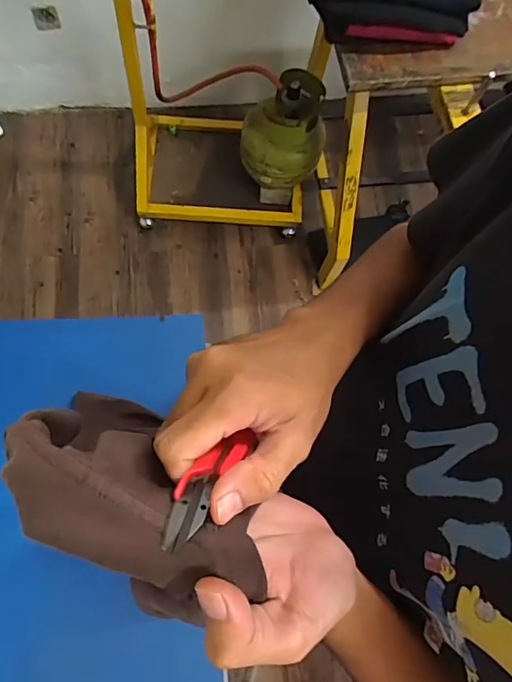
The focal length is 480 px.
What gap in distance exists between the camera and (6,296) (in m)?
1.507

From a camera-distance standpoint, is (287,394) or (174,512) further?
(287,394)

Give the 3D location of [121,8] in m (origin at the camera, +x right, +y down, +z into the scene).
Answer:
(-0.329, -0.802, 1.165)

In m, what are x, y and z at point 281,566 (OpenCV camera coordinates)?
(0.011, 0.102, 0.213)

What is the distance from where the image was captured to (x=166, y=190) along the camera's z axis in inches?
64.01

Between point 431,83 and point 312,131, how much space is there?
577mm

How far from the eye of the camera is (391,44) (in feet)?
2.887

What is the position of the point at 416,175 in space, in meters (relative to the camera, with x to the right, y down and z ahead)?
(0.508, -0.527, 1.607)

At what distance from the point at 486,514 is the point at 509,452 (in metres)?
0.034

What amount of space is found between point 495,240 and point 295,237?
4.753ft

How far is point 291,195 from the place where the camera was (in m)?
1.637

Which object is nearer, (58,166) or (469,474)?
(469,474)

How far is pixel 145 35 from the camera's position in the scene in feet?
4.010

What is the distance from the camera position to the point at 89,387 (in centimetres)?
74.2

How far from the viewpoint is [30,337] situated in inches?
27.81

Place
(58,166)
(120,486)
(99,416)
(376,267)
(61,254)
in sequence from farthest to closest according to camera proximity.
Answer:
(58,166), (61,254), (99,416), (376,267), (120,486)

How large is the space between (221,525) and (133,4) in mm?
1308

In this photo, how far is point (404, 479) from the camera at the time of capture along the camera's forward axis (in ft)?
1.021

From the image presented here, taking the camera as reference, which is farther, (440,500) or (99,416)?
(99,416)

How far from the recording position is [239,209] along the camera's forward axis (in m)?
1.619

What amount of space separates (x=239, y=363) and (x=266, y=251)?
4.877 ft

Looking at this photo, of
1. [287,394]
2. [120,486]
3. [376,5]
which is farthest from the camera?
[376,5]

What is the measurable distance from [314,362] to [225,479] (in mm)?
89
